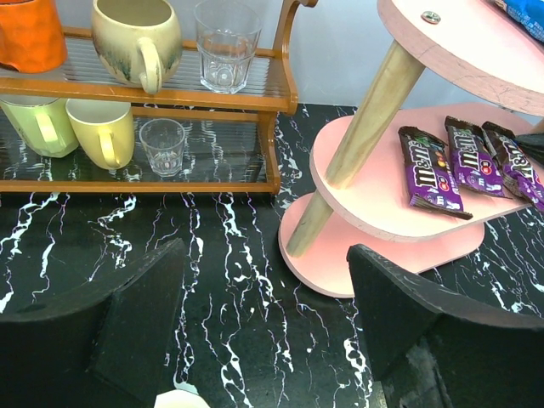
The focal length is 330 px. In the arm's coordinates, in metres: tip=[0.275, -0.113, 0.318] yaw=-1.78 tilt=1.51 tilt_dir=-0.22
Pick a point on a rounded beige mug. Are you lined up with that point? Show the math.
Rounded beige mug: at (137, 33)
Going straight down, the gripper lands at: (216, 376)
Error right in the image ≈ -0.134 m
Error up in the image ≈ 0.282 m
Image right, in the arm's axes = (cos(yaw), sin(yaw)) = (cos(-1.78), sin(-1.78)) = (-0.208, -0.978)
Image up, in the arm's axes = (-sin(yaw), cos(yaw)) = (0.978, -0.208)
Move = error right × image right + error up × image up = -0.134 × (-0.208, -0.978) + 0.282 × (0.978, -0.208) = (0.304, 0.072) m
New position = tip + move = (0.275, -0.113) + (0.304, 0.072) = (0.579, -0.041) m
Length of the move = √(0.304² + 0.072²) = 0.312 m
Lined up (within 0.02 m)? 0.312 ≥ 0.02, so no
